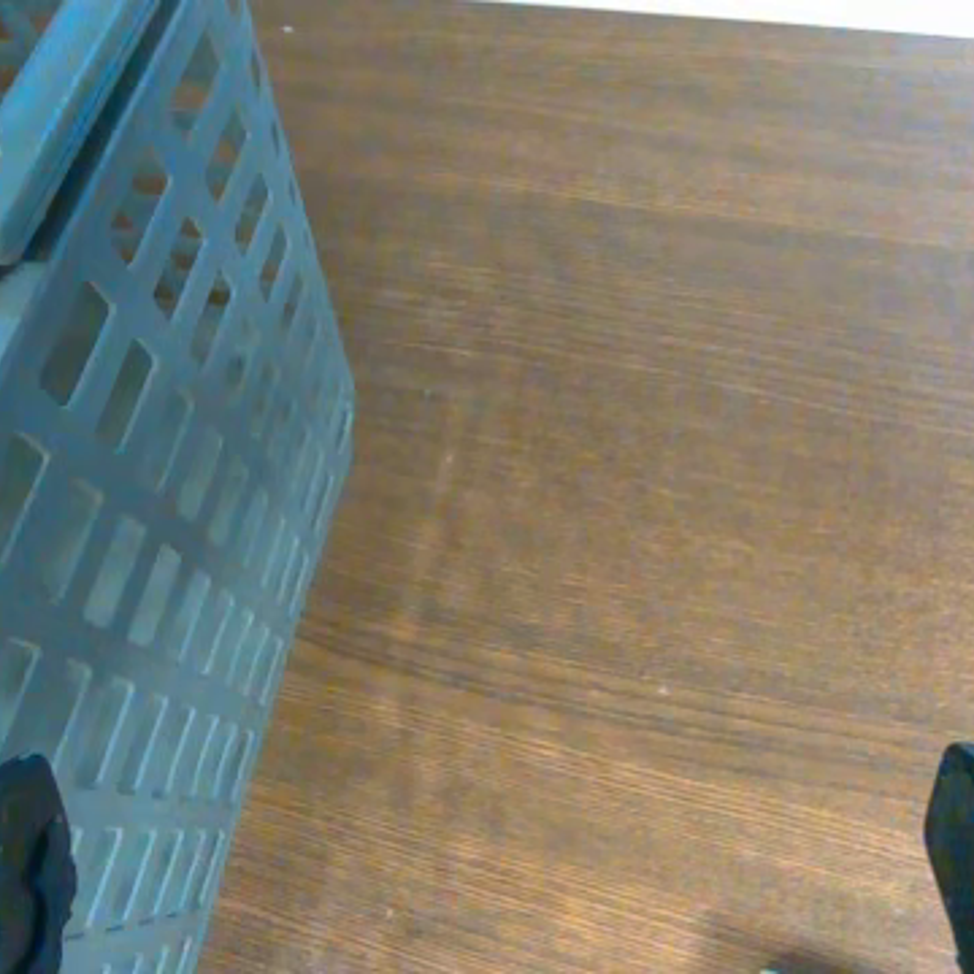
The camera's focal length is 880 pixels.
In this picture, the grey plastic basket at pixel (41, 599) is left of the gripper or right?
Left

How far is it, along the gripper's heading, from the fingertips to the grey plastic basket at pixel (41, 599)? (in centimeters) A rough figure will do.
About 9 cm

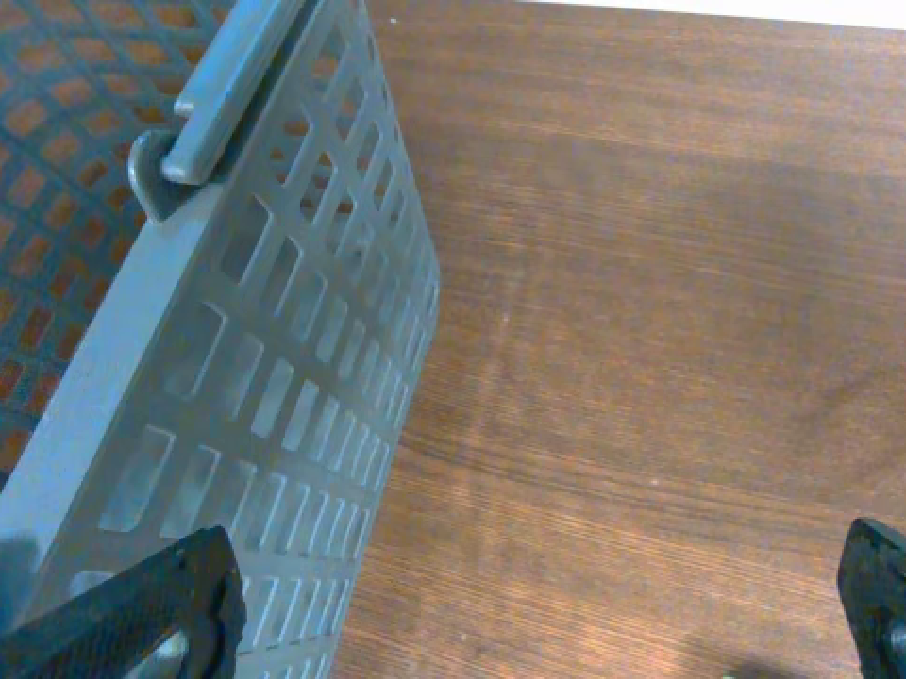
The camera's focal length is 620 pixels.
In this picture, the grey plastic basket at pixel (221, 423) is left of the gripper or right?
Left

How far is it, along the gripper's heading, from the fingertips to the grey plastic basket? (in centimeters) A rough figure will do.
About 9 cm

